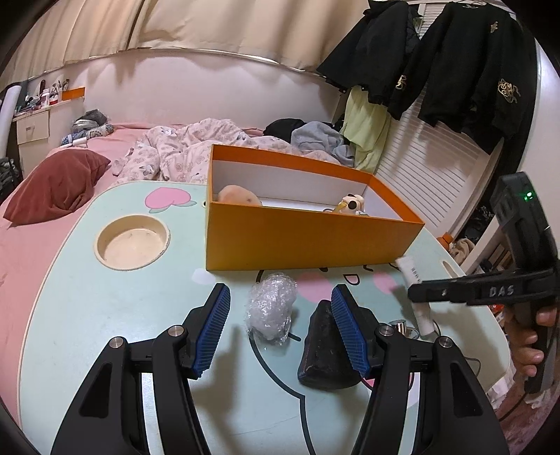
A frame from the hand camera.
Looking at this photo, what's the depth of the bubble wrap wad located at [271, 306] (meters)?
0.125 metres
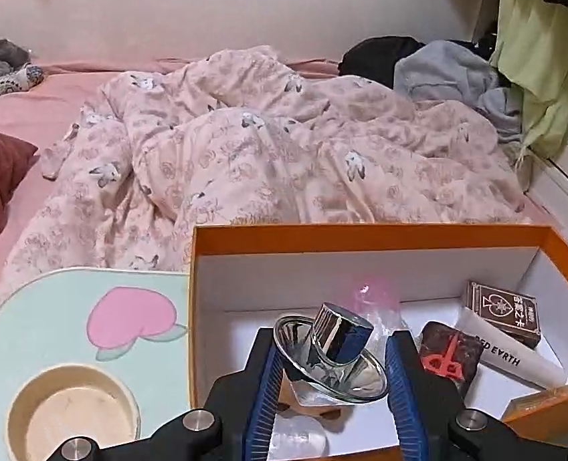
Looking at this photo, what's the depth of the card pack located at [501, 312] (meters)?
0.238 metres
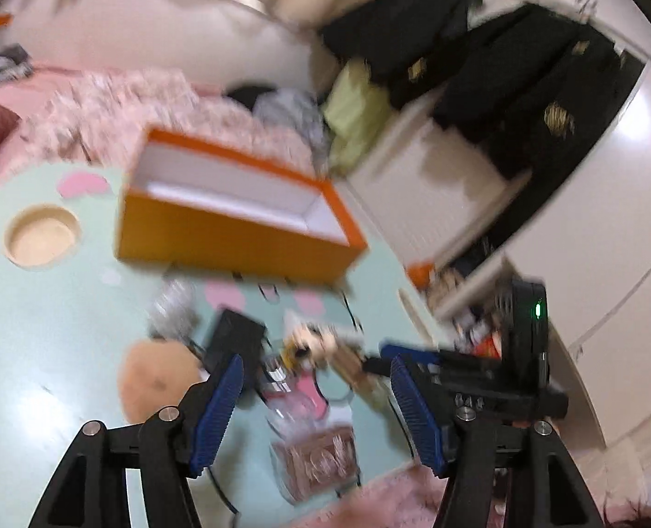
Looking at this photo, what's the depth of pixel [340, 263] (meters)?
0.309 metres
